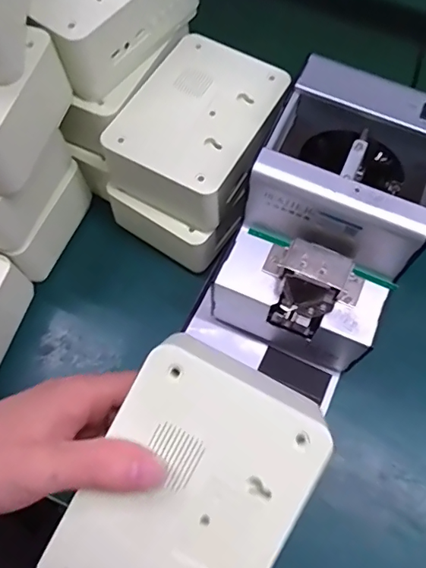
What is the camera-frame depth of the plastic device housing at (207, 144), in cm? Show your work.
Edges: (229, 47), (148, 204)
True span across the view ≈ 14.7 cm
Span in pixels = sqrt((229 - 148)^2 + (204 - 47)^2) = 177 px
Focal length ≈ 480 px
Depth = focal length * true span / span in pixels = 480 * 14.7 / 177 = 39.9 cm
